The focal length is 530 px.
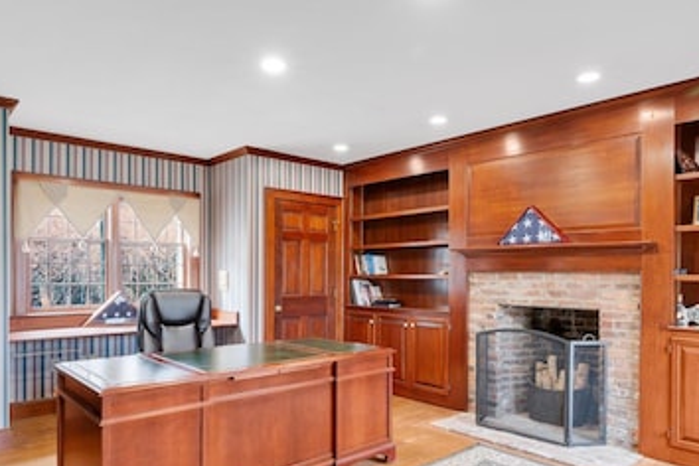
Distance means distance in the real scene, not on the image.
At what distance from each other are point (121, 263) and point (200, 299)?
1.66 metres

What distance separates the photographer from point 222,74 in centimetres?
348

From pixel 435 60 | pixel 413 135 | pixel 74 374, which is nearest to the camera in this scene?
pixel 74 374

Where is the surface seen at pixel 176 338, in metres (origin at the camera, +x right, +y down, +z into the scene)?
(-1.32, 0.82, 4.03)

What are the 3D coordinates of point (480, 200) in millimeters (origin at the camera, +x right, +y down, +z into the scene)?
(1189, -275, 4761)

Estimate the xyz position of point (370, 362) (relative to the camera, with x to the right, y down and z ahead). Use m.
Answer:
(0.14, 0.87, 3.45)

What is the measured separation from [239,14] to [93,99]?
1840 millimetres

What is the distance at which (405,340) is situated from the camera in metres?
5.34

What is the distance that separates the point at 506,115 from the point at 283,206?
7.94 feet

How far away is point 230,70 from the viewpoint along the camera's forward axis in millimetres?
3419

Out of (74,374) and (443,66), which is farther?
(443,66)

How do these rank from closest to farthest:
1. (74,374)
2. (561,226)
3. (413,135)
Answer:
(74,374) → (561,226) → (413,135)

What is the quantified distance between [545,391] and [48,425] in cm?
419

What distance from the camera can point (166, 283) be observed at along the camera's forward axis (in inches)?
227

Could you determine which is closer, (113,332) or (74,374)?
(74,374)

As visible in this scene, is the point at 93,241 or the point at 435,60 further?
the point at 93,241

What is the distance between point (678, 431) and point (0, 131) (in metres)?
5.21

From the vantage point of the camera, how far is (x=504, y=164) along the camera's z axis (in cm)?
460

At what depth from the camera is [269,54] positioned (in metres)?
3.19

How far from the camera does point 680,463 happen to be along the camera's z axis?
3336 millimetres

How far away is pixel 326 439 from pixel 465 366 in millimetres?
2010

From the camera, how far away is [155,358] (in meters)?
3.07

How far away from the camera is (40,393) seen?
4805 millimetres
